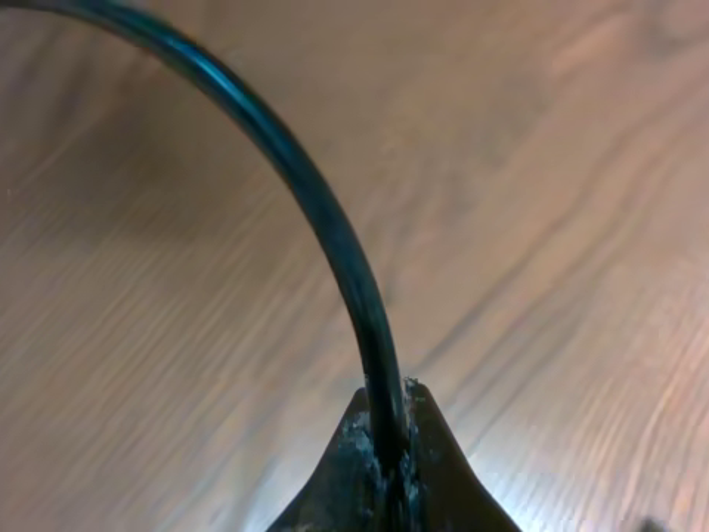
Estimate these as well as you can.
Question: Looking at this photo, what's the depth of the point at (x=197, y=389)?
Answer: Looking through the camera, the point at (x=197, y=389) is about 24.3 cm away.

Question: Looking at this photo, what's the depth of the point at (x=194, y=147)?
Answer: Looking through the camera, the point at (x=194, y=147) is about 25.9 cm away.

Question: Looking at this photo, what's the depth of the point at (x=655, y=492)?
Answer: Looking through the camera, the point at (x=655, y=492) is about 27.3 cm away.

